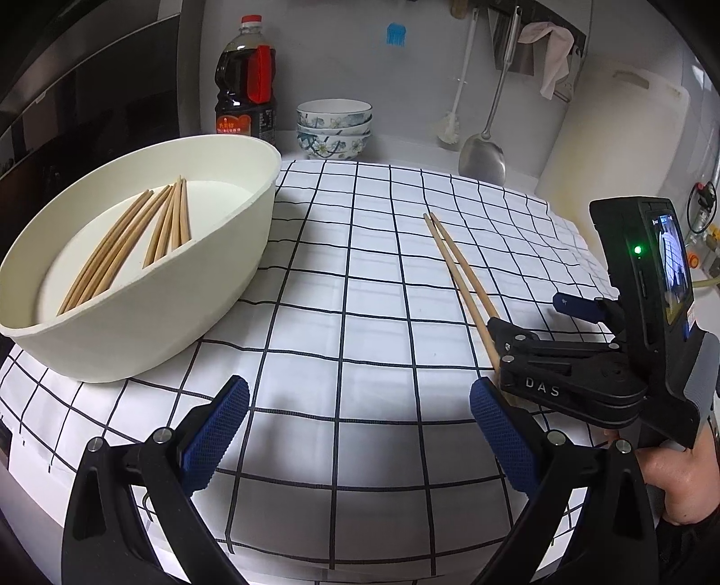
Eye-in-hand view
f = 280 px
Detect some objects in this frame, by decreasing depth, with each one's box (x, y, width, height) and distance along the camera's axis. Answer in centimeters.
- white brush: [436, 8, 43, 136], 41.9 cm
- metal spatula: [459, 6, 63, 180], 38.5 cm
- floral ceramic bowl: [297, 131, 74, 29], 35.3 cm
- floral ceramic bowl: [297, 117, 75, 19], 34.8 cm
- floral ceramic bowl: [297, 99, 75, 30], 31.0 cm
- wooden chopstick: [180, 178, 11, 67], 19.8 cm
- wooden chopstick: [171, 177, 11, 73], 18.7 cm
- wooden chopstick: [153, 183, 24, 79], 17.5 cm

